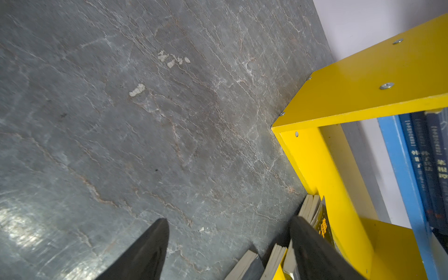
gripper tip distance to the book near (414, 152) - 22.6 cm
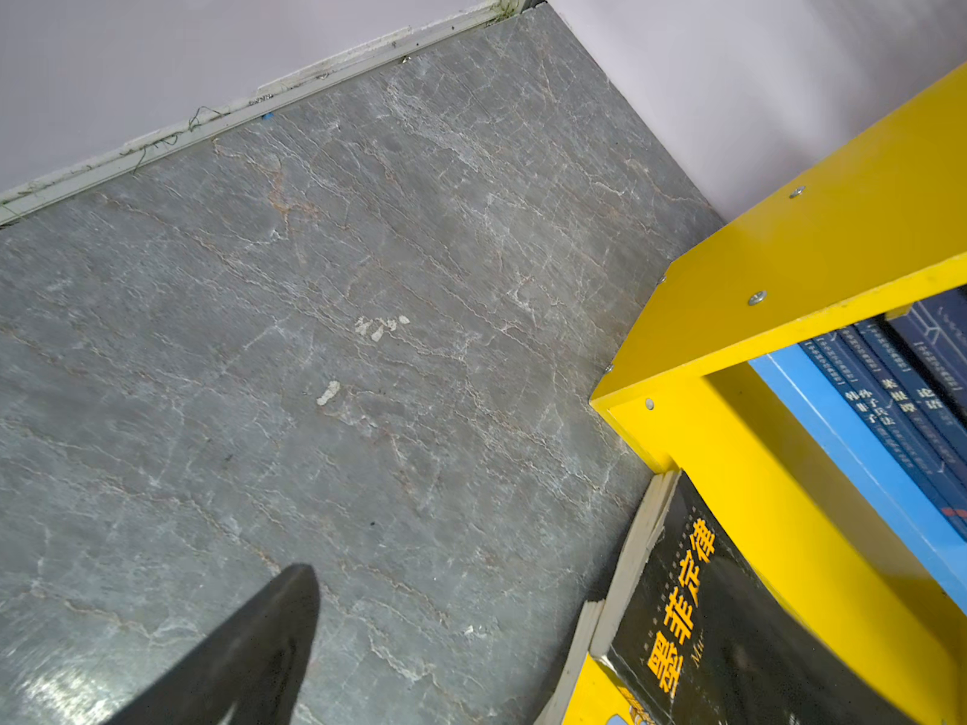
gripper tip distance to the navy book near (917, 394) - 25.5 cm
